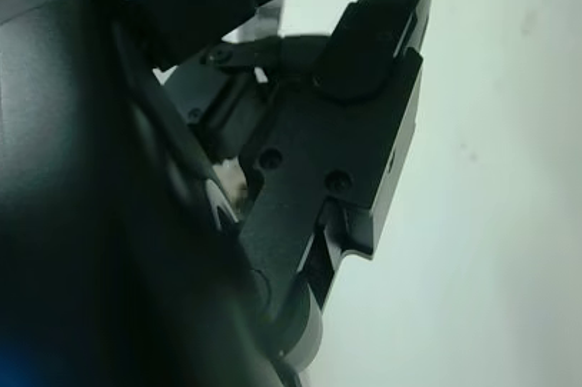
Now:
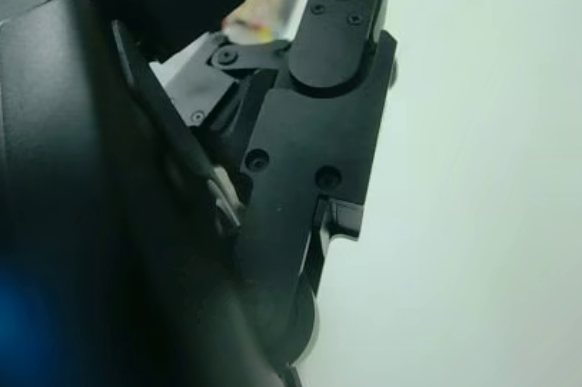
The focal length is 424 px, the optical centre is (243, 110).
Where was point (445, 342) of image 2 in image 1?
out of view
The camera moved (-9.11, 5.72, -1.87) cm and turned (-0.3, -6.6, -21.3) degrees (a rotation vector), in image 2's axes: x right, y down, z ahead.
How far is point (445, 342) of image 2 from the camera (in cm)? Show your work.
Same point in image 1: out of view, so can't triangulate
Depth by eye ≈ 30.3 cm
